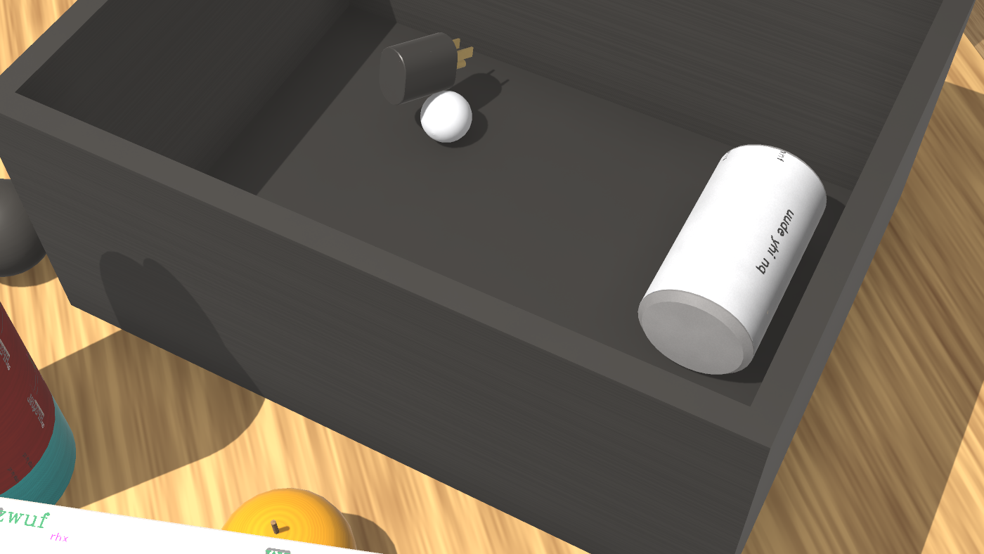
Operator: Say the depth of the can at (733,260).
A: 0.684 meters B: 1.309 meters
Robot: A: 0.684 meters
Operator: If I'm looking through this camera, how far away is the plug at (420,67)?
A: 0.420 meters B: 1.441 meters C: 2.669 meters D: 0.778 meters
Robot: D: 0.778 meters
Operator: I want to know how far the ball at (445,116) is from the camera.
A: 0.797 meters B: 0.507 meters
Robot: A: 0.797 meters
Operator: What depth does the camera see the spot at pixel (36,507) at?
A: 0.292 meters B: 0.451 meters
Robot: B: 0.451 meters
Operator: How far does the camera sit from the spot at pixel (79,392)?
A: 0.721 meters B: 0.408 meters C: 0.231 meters D: 0.131 meters
Robot: A: 0.721 meters
Operator: Guess how far the spot at pixel (722,51) is from the lens.
A: 1.297 meters B: 2.210 meters C: 0.762 meters
Robot: C: 0.762 meters
